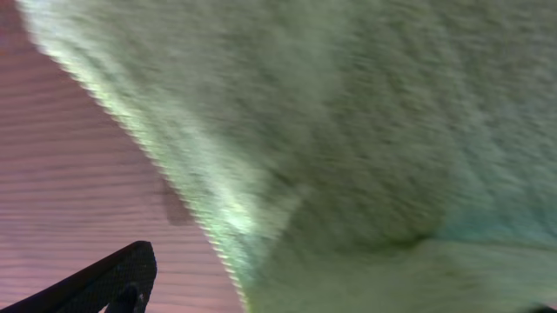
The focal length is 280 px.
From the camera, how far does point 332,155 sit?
83mm

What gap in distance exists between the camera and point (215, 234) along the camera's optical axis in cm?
10.4

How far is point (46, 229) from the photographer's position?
11.9 centimetres

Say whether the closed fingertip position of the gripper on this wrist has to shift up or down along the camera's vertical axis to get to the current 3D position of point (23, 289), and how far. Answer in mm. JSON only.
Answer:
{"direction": "down", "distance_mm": 36}

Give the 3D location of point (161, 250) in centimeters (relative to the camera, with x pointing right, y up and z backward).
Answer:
(-4.8, -3.8, -11.4)

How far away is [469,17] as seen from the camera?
0.198 ft

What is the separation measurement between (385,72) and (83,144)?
9.6 centimetres

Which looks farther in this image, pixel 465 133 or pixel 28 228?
pixel 28 228

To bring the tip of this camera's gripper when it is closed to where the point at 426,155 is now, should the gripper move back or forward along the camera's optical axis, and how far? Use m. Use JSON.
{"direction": "back", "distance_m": 0.018}

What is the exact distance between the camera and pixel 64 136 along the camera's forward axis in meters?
0.093

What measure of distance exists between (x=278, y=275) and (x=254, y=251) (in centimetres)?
1.4

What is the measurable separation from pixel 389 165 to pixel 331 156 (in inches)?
0.65

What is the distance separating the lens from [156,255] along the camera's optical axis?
0.382 feet

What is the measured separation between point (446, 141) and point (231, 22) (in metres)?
0.063

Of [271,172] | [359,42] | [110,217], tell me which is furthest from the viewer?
[110,217]

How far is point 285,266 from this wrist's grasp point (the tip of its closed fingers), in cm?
1.4

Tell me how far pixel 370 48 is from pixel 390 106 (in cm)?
1.6

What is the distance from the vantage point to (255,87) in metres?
0.076

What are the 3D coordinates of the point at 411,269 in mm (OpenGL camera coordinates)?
(43, -37, -92)

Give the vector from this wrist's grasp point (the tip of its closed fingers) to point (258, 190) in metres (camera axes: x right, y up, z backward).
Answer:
(-0.006, 0.023, 0.003)

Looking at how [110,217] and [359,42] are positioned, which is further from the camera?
[110,217]

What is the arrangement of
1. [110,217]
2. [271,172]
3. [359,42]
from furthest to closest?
[110,217] > [271,172] > [359,42]

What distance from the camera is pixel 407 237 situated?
3.64 inches

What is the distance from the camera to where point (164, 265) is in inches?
4.68

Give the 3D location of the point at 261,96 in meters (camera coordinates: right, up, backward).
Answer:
(-0.005, 0.016, -0.077)

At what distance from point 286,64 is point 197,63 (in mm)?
24

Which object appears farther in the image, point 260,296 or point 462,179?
point 260,296
